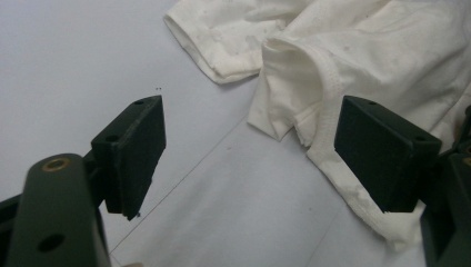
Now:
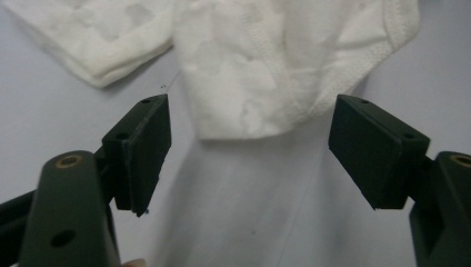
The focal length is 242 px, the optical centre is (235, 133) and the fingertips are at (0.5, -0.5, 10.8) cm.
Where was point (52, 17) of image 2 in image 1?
[199, 30]
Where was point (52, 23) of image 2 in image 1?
[198, 34]
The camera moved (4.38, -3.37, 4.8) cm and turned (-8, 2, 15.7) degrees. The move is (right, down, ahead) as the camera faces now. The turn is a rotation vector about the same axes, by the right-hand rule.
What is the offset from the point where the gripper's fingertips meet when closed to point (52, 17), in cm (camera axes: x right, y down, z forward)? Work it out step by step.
Same point in image 1: (199, 30)
Lens distortion: small
Corrected for the turn = (199, 30) rotated by (8, -2, -15.7) degrees = (154, 3)
Parallax in x = 154 - 52 = 102 px
Pixels from centre = 154 - 235 = -81 px
Depth = (focal length · move right - pixels from centre · move ahead) / parallax = (242 · 4.38 - (-81) · 4.8) / 102 = (1059.96 - (-388.8)) / 102 = 1448.76 / 102 = 14.2 cm
Right of the camera ≈ -10.9 cm
Down from the camera ≈ -6.9 cm
Offset = (right, down, depth) - fingertips = (-10.9, -6.9, 14.2) - (0.5, -0.5, 10.8) = (-11.4, -6.4, 3.4) cm
Would closing now pinch that exact spot? no
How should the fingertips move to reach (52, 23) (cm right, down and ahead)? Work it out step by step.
Same point in image 1: (198, 34)
Lens distortion: small
Corrected for the turn = (198, 34) rotated by (8, -2, -15.7) degrees = (154, 8)
Parallax in x = 154 - 52 = 102 px
Pixels from centre = 154 - 235 = -81 px
Depth = (focal length · move right - pixels from centre · move ahead) / parallax = (242 · 4.38 - (-81) · 4.8) / 102 = (1059.96 - (-388.8)) / 102 = 1448.76 / 102 = 14.2 cm
Right of the camera ≈ -10.9 cm
Down from the camera ≈ -6.5 cm
Offset = (right, down, depth) - fingertips = (-10.9, -6.5, 14.2) - (0.5, -0.5, 10.8) = (-11.4, -6.0, 3.4) cm
Would closing now pinch that exact spot? no
